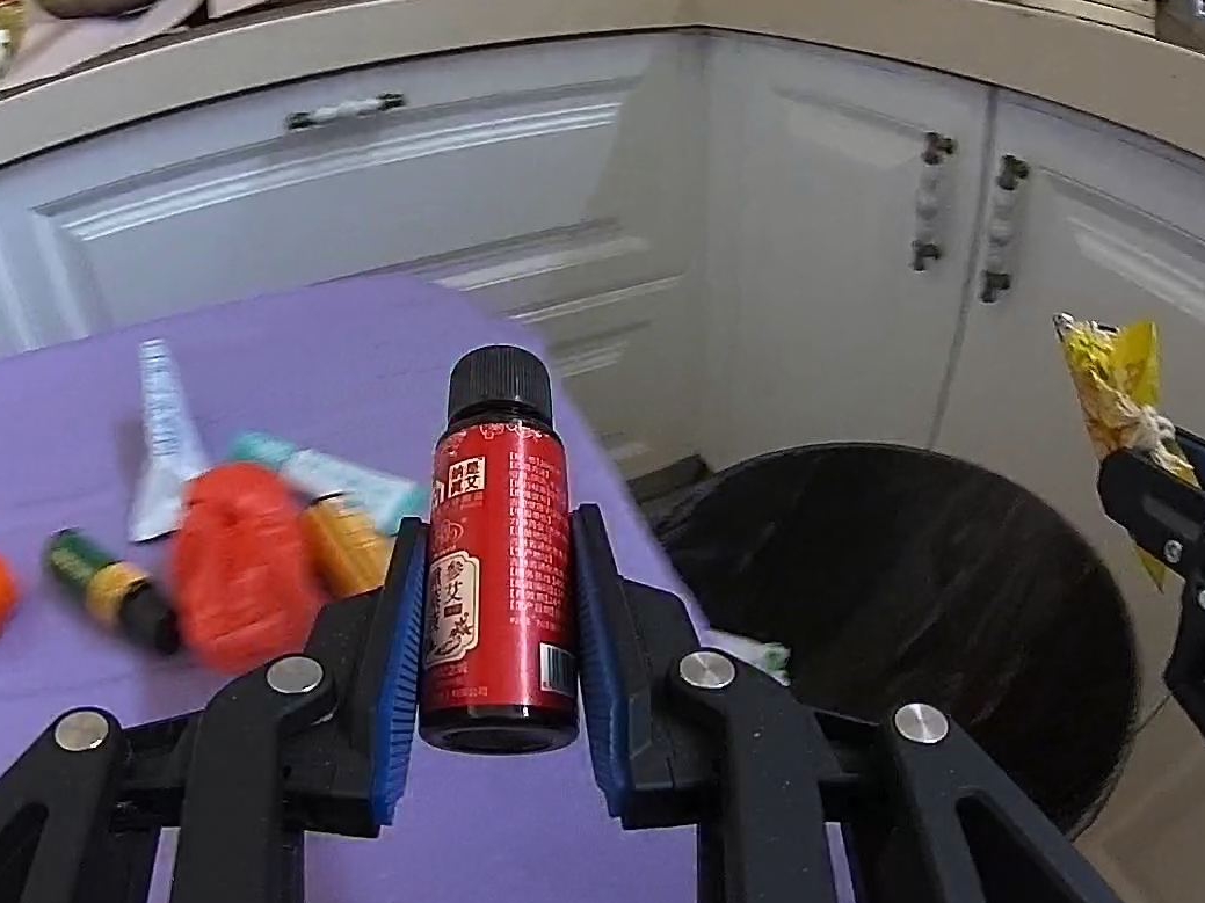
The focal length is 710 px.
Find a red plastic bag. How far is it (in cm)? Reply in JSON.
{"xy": [245, 595], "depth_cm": 16.7}
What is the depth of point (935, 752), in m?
0.06
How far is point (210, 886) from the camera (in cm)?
4.4
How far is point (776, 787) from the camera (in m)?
0.06
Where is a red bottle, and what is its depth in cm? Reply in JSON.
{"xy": [496, 616], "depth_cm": 9.4}
